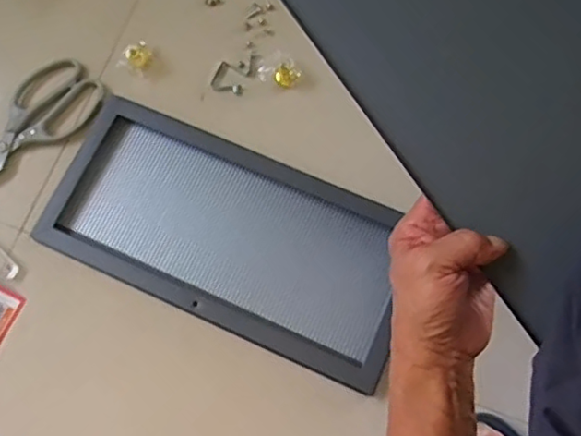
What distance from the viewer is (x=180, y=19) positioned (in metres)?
0.672

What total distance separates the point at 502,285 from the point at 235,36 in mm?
415

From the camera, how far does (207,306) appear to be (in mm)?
575

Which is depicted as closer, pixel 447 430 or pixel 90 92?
pixel 447 430

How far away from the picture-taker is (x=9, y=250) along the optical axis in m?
0.606

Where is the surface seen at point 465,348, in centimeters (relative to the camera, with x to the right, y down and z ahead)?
(11.5, 8.6, 39.5)

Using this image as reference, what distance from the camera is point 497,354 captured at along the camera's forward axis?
1.812ft

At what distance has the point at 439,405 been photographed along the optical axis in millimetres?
374

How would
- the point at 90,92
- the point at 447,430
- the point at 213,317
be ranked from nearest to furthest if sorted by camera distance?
1. the point at 447,430
2. the point at 213,317
3. the point at 90,92

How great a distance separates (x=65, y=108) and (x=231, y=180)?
198 mm

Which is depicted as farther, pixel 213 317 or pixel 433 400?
pixel 213 317

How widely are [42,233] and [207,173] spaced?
0.174m

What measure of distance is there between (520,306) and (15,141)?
519 mm

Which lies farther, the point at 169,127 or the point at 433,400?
the point at 169,127

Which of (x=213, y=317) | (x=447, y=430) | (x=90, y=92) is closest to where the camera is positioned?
(x=447, y=430)

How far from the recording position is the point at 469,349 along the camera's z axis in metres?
0.400

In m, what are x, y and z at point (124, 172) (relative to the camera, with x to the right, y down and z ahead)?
(-0.172, -0.047, 0.621)

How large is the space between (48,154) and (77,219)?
3.20 inches

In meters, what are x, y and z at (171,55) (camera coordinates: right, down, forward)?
(-0.130, -0.177, 0.658)

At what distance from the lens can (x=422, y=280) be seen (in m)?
0.384

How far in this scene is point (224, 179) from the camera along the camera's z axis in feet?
2.002

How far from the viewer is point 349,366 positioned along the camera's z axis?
553 mm

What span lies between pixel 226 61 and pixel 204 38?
0.129 feet
